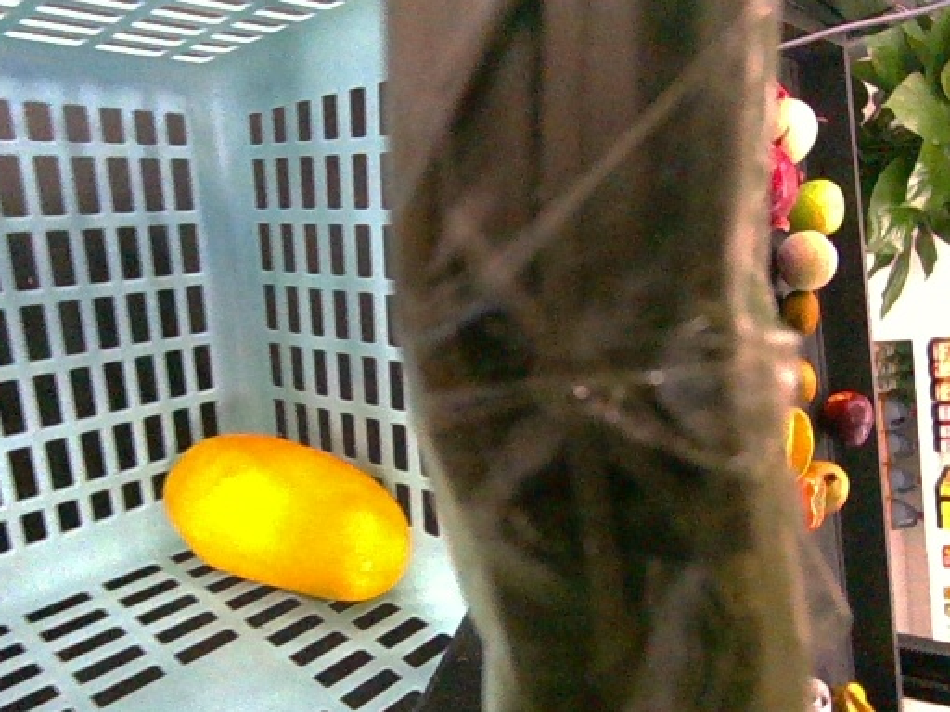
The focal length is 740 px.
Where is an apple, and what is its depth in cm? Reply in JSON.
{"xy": [845, 410], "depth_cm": 108.1}
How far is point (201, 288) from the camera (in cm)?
35.0
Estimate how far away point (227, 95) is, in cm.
33.0
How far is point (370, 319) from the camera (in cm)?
31.9
